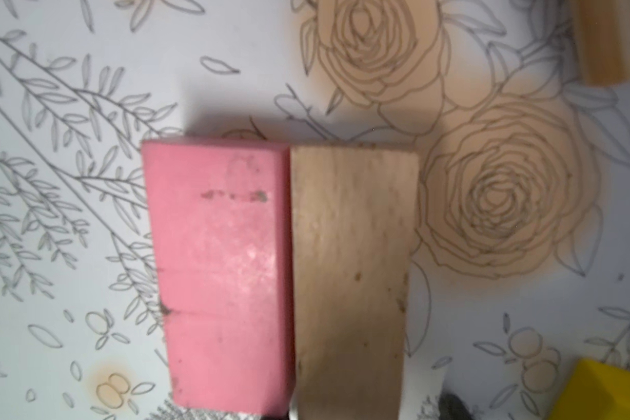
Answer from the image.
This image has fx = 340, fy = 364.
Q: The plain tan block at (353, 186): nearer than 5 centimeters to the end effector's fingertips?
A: No
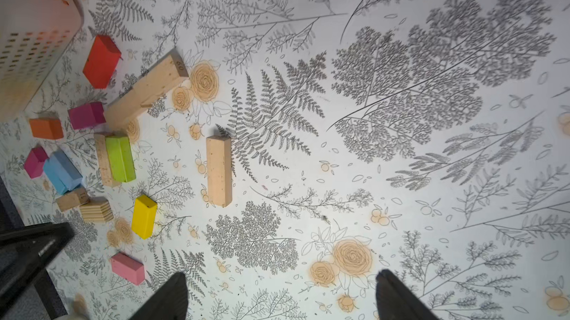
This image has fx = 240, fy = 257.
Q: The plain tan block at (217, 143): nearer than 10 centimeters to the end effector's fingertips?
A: No
